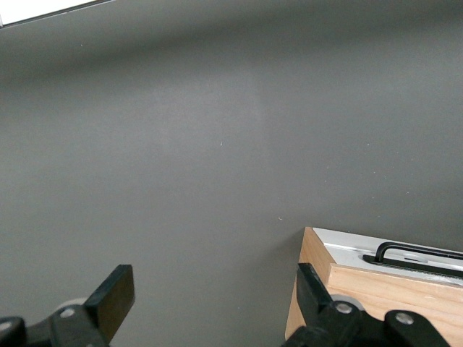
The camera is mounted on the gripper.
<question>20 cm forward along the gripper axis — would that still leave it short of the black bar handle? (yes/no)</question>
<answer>yes</answer>
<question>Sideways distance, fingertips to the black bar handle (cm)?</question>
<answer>24.9 cm to the right</answer>
